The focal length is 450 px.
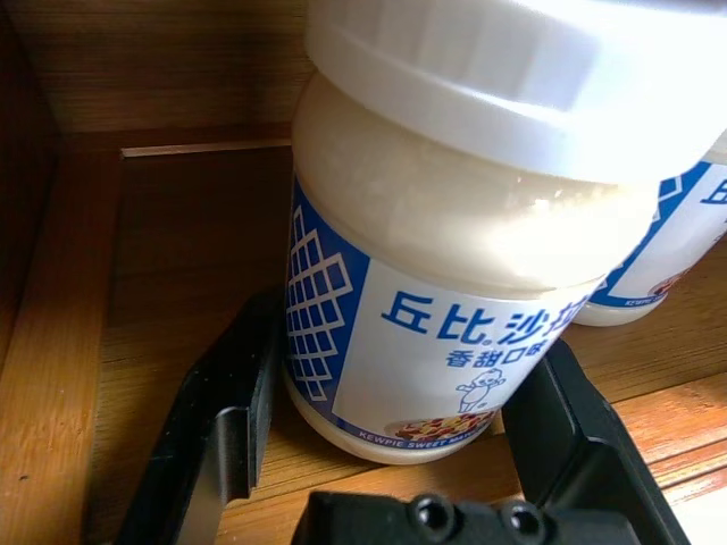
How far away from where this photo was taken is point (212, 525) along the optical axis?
0.235ft

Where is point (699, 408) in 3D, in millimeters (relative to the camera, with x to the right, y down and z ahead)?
(96, 38, 126)

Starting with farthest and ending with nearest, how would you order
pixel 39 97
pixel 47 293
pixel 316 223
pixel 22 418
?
1. pixel 39 97
2. pixel 47 293
3. pixel 22 418
4. pixel 316 223

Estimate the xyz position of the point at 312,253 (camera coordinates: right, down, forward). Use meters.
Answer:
(-0.008, -0.003, 0.070)

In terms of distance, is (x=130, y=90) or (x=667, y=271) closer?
(x=667, y=271)

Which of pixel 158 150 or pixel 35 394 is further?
pixel 158 150

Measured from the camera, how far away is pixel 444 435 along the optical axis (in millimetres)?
88

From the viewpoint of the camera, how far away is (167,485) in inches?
2.42

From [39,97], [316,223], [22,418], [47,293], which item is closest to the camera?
[316,223]

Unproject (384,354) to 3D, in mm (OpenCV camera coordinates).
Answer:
(4, 13, 72)

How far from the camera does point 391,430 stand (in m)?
0.087

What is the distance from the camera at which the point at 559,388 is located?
81 mm

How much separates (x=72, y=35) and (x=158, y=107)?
0.037 meters

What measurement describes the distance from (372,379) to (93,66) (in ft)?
0.563

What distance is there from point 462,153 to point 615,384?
0.110 m

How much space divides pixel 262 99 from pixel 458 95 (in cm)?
16.7

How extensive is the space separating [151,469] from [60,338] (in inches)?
3.02

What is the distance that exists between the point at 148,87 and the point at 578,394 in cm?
18.9

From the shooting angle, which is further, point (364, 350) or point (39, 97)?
point (39, 97)

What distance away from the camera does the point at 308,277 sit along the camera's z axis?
0.074m

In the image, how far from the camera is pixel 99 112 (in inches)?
7.20

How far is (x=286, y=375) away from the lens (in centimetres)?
10.0

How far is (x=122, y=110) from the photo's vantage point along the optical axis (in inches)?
7.28
